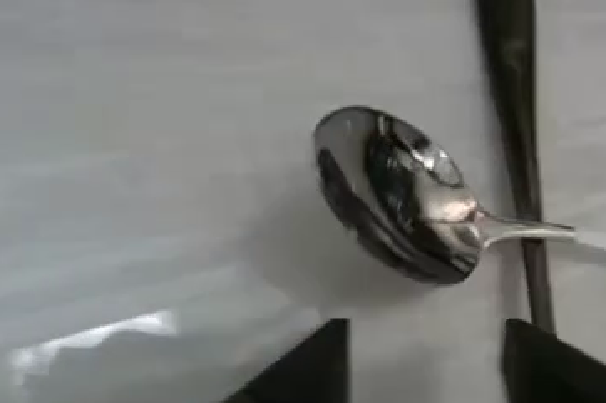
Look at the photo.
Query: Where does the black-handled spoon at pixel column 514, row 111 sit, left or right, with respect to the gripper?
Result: right
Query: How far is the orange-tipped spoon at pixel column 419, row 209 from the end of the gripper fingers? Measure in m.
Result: 0.030 m
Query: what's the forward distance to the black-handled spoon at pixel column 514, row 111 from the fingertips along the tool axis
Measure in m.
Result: 0.052 m
